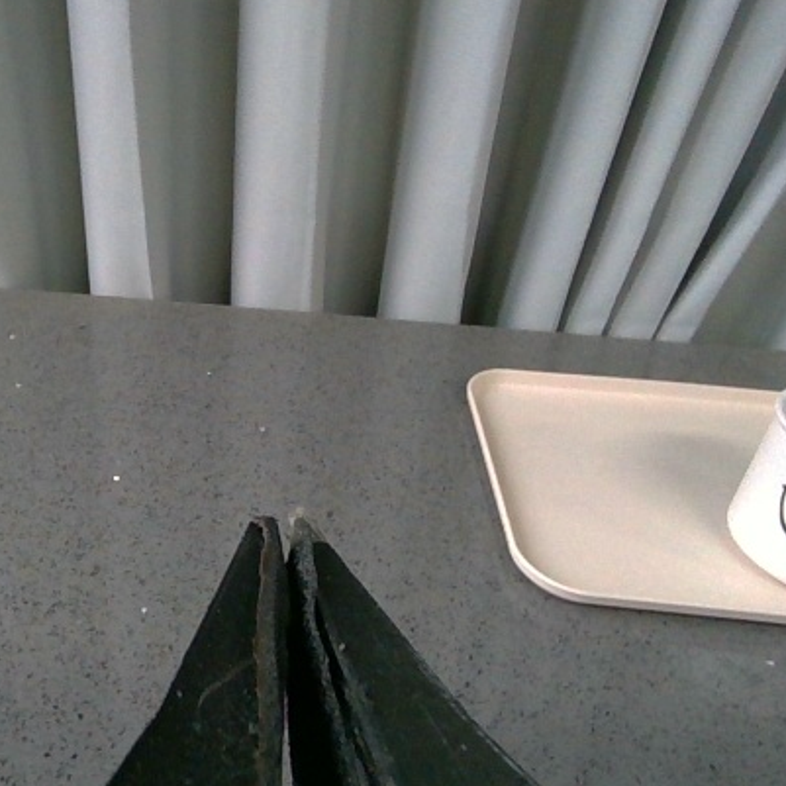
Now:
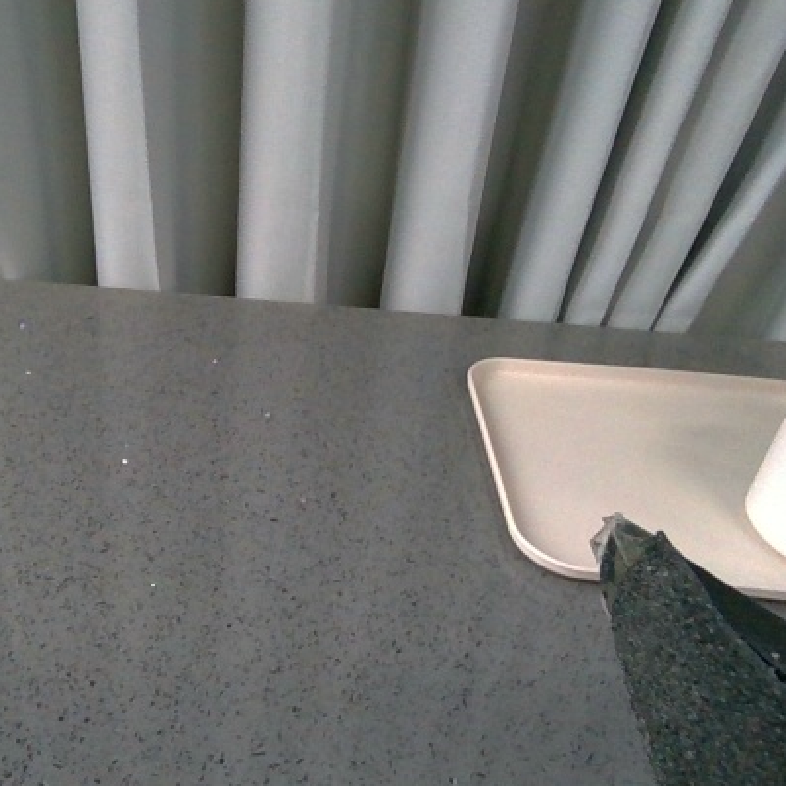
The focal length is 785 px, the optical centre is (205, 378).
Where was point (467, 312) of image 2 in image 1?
[466, 321]
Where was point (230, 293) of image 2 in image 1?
[224, 300]
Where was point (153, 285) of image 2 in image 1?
[147, 293]
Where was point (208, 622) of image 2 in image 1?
hidden
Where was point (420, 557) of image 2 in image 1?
[419, 580]
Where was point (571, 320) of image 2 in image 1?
[572, 329]
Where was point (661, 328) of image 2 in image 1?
[663, 337]
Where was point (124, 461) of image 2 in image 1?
[115, 478]
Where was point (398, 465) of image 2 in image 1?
[396, 482]
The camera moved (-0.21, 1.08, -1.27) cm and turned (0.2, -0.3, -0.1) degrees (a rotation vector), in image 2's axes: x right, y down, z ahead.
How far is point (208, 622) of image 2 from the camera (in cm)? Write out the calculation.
Match in image 1: hidden, so can't triangulate
Estimated depth ≈ 38.4 cm
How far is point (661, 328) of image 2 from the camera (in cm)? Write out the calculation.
Match in image 1: (663, 337)
Lens distortion: small
Without the rotation = (663, 337) rotated by (-0.2, 0.3, 0.1) degrees = (669, 340)
Disparity in y = 340 - 328 = 12 px
Pixels from centre = 340 - 378 = -38 px
Depth = (focal length * move down - pixels from centre * move ahead) / disparity = (785 * 1.08 - (-38) * (-1.27)) / 12 = (847.8 - 48.26) / 12 = 799.54 / 12 = 66.6 cm
